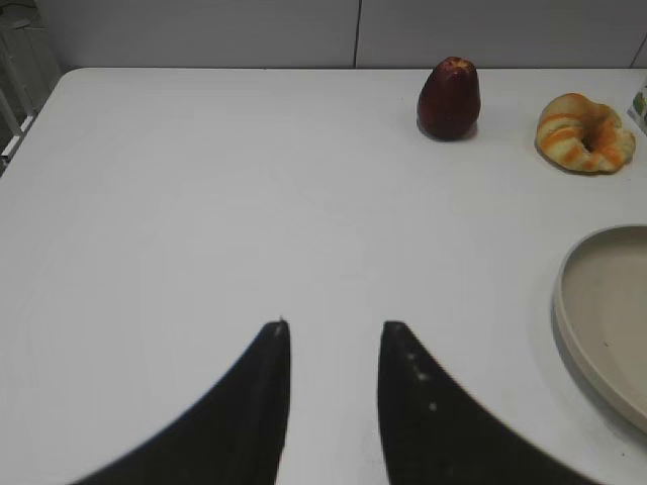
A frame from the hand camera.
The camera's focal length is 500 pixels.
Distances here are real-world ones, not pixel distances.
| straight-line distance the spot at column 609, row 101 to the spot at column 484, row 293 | 39.0 cm. |
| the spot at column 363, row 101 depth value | 62.0 cm. |
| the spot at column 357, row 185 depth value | 50.4 cm. |
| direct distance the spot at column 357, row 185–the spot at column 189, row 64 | 32.3 cm. |
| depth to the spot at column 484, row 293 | 41.1 cm. |
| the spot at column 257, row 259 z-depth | 43.3 cm. |
